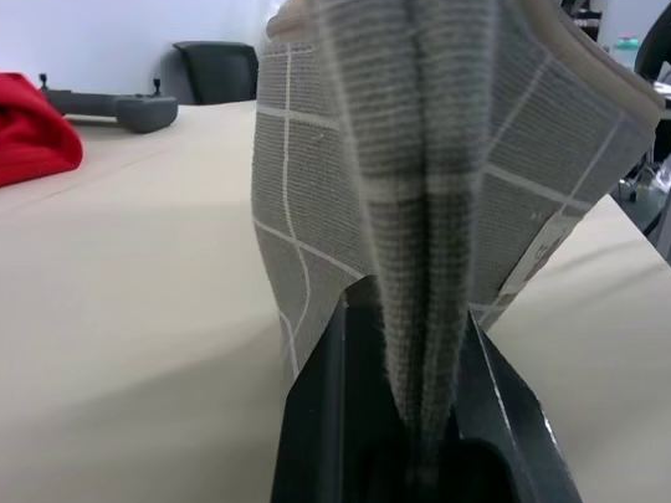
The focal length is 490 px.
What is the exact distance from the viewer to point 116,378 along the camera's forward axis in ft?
0.557

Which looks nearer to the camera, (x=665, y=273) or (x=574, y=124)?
(x=574, y=124)

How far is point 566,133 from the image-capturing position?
100 millimetres

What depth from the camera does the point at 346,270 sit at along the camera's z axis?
0.367 ft

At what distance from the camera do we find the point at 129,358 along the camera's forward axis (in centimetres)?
18.0

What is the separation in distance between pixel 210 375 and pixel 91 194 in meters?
0.260

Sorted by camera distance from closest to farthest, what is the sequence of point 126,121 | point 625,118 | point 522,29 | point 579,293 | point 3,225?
point 522,29, point 625,118, point 579,293, point 3,225, point 126,121

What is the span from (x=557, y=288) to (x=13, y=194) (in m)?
0.380

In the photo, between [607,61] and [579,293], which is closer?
[607,61]

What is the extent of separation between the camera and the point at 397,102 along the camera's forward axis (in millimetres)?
61

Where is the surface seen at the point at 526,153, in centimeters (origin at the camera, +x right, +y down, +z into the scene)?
(3.9, -2.0, 9.9)

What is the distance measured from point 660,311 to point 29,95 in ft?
1.553

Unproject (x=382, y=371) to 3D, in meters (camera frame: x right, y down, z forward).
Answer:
(0.006, 0.016, 0.066)

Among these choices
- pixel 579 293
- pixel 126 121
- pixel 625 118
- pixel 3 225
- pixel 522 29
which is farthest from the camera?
pixel 126 121

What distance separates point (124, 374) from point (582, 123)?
16.0 centimetres

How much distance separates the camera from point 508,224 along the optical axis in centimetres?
10.9

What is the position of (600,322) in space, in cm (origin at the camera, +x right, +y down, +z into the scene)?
(11.2, 3.0, 20.0)

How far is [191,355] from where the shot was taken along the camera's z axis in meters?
0.180

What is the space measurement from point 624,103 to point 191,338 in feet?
0.529

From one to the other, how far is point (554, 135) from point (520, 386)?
5.7 cm

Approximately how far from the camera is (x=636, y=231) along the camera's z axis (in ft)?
0.959

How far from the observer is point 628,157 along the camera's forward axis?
0.372 ft

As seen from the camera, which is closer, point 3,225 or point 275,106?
point 275,106
